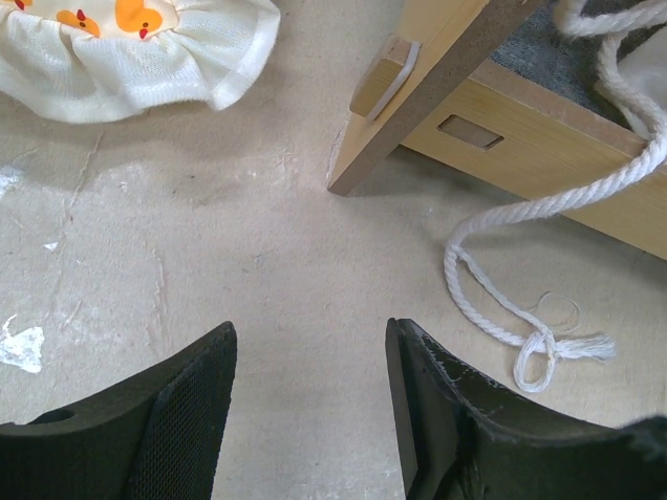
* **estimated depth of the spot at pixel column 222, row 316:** 198mm
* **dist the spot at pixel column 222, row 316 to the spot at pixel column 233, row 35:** 114mm
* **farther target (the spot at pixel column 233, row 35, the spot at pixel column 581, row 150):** The spot at pixel column 233, row 35
